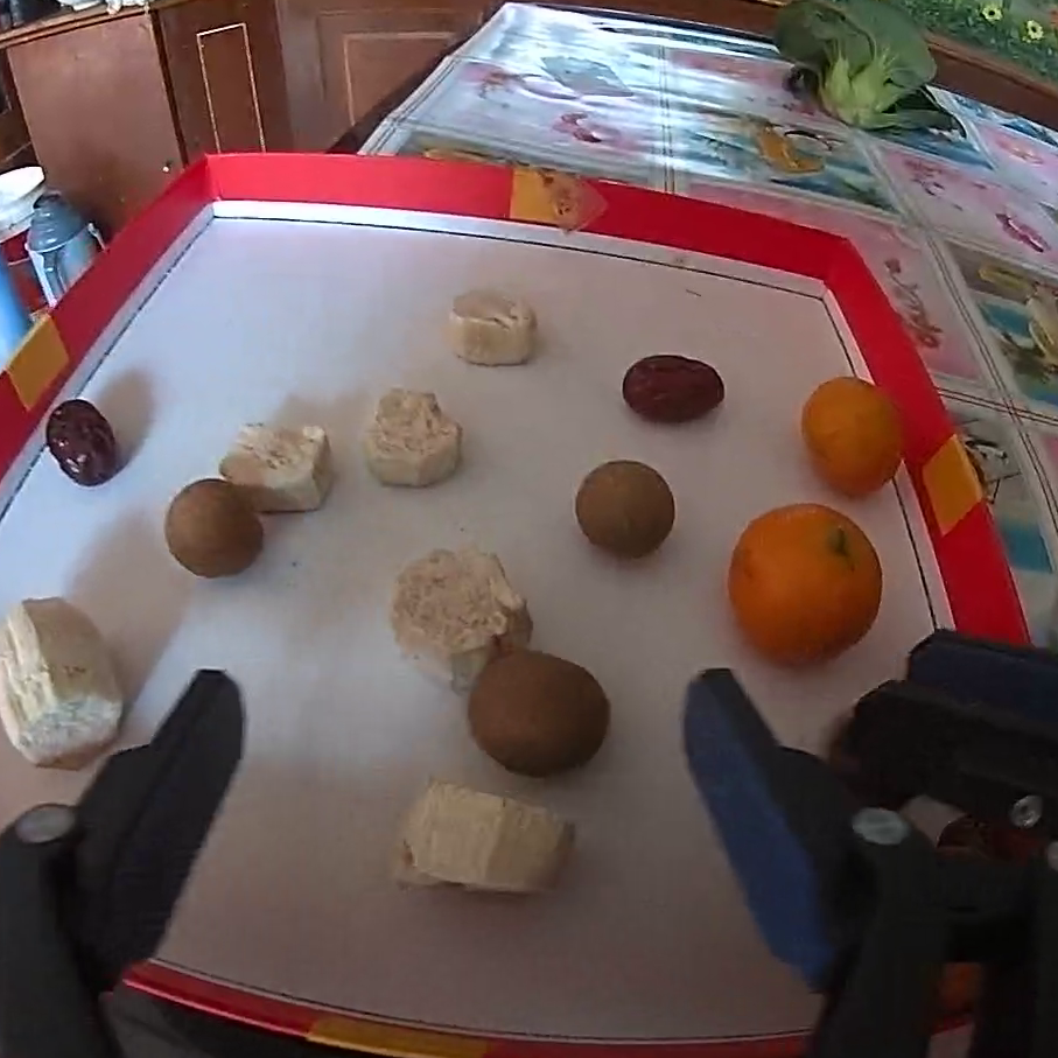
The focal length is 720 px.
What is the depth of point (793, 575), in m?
0.13
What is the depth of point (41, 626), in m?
0.12
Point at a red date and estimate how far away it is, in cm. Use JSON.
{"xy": [665, 389], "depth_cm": 18.6}
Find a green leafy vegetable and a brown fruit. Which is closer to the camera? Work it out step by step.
Green leafy vegetable: pixel (860, 51), depth ≈ 37.5 cm
Brown fruit: pixel (535, 709), depth ≈ 12.1 cm
Comparison: 12.1 < 37.5
Answer: brown fruit
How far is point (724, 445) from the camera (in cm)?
18.9
